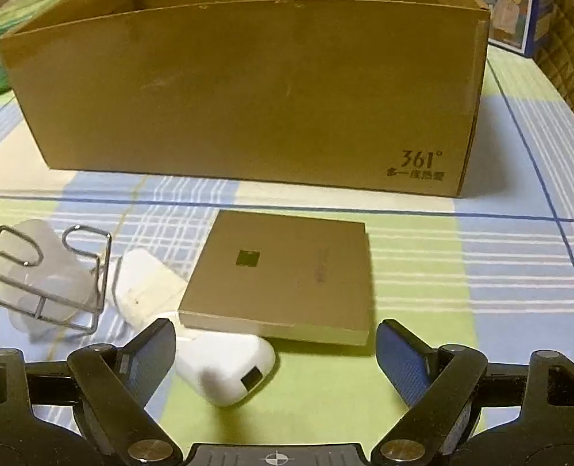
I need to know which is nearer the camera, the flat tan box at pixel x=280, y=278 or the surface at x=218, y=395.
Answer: surface at x=218, y=395
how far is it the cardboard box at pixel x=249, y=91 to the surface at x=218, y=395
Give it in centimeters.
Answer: 16.8
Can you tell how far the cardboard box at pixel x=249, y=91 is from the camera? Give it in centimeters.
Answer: 24.2
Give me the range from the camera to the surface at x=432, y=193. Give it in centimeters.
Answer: 27.0
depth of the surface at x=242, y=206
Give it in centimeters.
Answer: 28.0
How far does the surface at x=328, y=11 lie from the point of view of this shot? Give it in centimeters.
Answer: 19.7
